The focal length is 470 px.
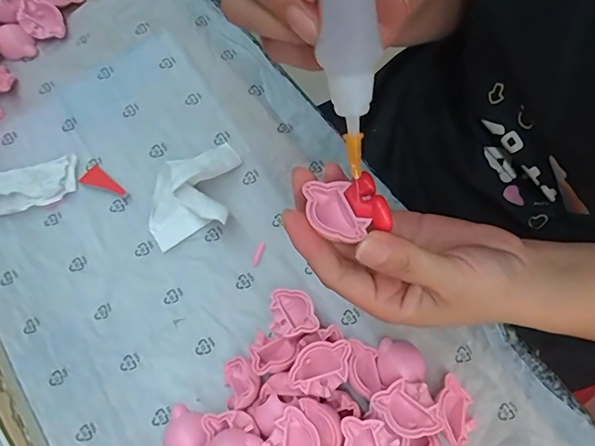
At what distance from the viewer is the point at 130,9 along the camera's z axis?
0.378m

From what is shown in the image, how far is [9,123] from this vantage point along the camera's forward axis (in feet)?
1.208

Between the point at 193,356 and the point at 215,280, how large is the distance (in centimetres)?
4.8

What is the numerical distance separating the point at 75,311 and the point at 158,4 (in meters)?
0.238

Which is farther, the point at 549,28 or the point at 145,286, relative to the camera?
the point at 145,286

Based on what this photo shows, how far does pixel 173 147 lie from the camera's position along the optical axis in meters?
0.342

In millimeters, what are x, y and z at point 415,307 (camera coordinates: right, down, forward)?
(57, 40, 221)

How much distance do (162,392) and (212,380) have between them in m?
0.031

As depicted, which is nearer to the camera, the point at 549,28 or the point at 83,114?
the point at 549,28

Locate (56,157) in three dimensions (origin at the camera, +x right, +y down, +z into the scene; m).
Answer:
(-0.166, -0.046, 0.348)

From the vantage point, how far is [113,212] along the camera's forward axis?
33.5 centimetres

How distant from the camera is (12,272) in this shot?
335mm

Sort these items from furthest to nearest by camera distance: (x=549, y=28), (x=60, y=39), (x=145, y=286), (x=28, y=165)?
(x=60, y=39)
(x=28, y=165)
(x=145, y=286)
(x=549, y=28)

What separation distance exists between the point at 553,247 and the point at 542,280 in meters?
0.045

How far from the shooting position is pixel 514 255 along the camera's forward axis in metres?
0.230

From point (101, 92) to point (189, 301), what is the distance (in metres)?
0.174

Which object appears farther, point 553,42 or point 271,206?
point 271,206

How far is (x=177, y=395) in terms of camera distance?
296 millimetres

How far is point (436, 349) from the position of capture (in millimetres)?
277

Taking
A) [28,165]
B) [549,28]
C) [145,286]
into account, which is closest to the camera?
[549,28]

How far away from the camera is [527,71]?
267 mm

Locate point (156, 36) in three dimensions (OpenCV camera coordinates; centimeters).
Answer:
(-10.6, -14.3, 36.9)

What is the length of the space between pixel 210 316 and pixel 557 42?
0.258 metres
